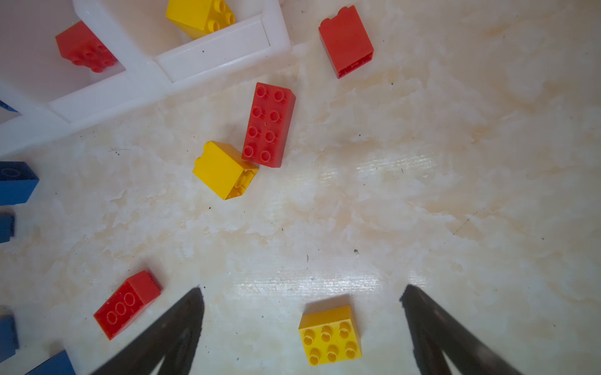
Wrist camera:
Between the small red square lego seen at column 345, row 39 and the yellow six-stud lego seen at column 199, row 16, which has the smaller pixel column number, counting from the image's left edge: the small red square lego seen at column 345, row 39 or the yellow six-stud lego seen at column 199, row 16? the yellow six-stud lego
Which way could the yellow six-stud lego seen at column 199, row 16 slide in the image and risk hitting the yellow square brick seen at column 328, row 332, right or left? right
